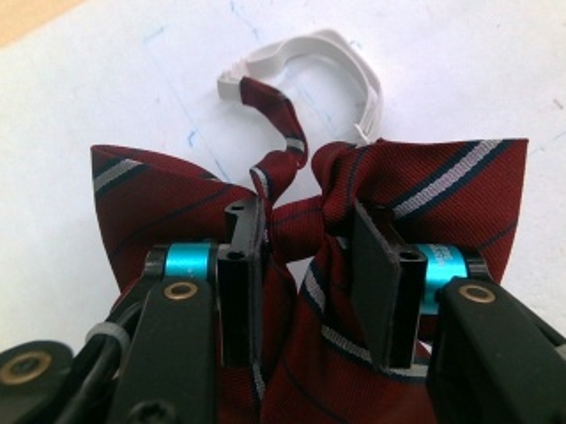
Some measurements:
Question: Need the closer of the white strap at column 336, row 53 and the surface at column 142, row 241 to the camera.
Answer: The surface at column 142, row 241, it seems.

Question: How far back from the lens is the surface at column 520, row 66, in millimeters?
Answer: Around 181mm.

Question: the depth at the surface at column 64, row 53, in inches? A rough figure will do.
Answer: About 8in.

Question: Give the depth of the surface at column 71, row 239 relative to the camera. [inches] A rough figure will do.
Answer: 7in from the camera.

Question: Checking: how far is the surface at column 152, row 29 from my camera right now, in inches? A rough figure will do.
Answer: Around 8in.

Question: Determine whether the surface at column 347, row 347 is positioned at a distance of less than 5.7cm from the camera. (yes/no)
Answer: No.

